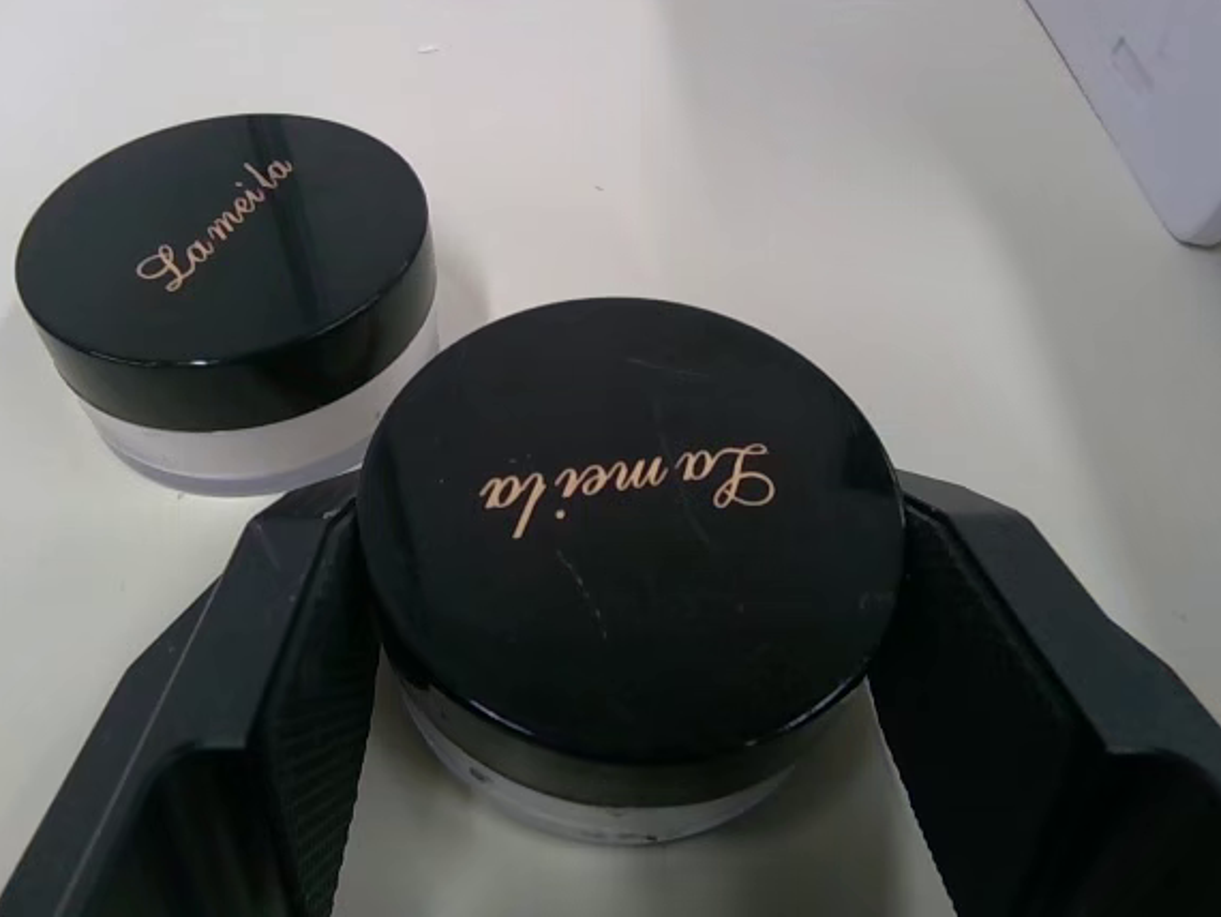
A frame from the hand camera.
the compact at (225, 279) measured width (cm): 4.6
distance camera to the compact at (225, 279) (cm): 10.0
